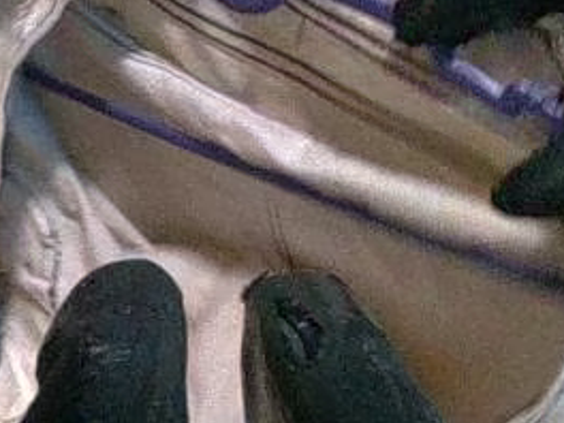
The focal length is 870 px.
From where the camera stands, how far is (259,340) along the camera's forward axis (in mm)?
83

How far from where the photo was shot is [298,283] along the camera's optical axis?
8.8 centimetres

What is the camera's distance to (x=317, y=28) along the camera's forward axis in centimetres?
27.7

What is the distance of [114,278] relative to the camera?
91mm

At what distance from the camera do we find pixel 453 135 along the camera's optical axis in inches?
10.64

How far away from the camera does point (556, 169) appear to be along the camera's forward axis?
194 mm

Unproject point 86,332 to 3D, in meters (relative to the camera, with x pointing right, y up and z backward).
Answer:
(-0.018, -0.011, -0.078)

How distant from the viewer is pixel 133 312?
0.081 meters

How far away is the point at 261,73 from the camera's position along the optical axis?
285mm

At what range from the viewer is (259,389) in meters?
0.084
